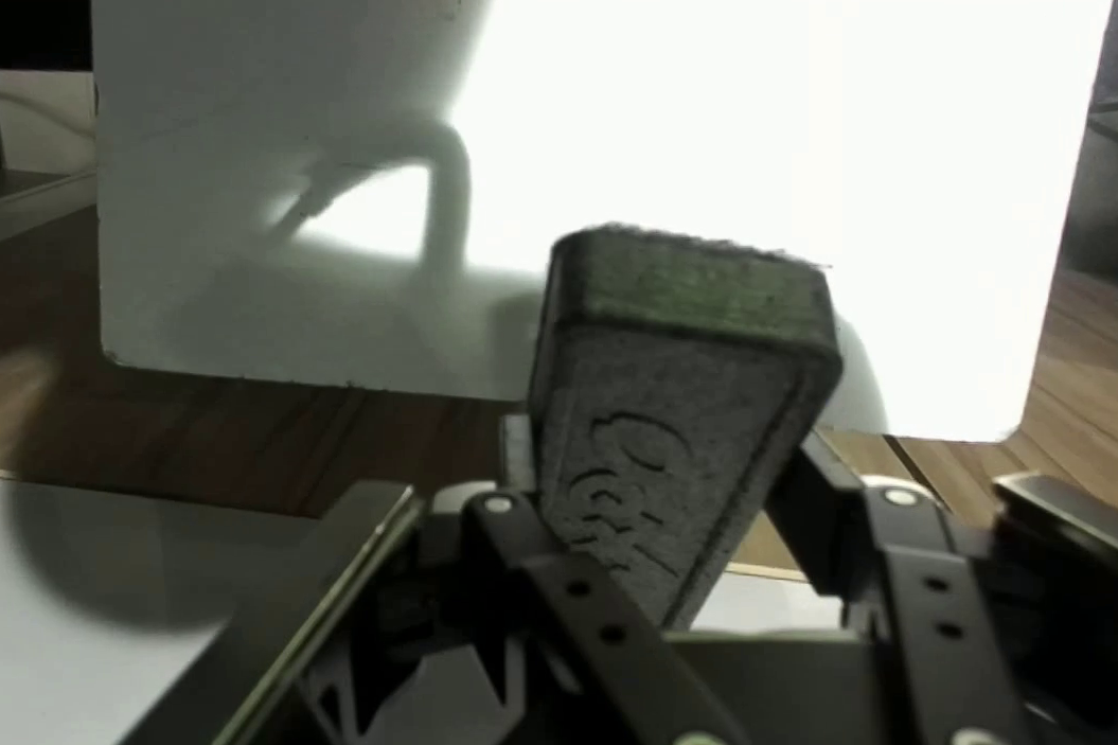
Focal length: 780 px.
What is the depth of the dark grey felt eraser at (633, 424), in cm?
14.0
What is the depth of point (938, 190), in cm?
22.5
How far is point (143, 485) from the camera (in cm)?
47.1
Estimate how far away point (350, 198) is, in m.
0.246
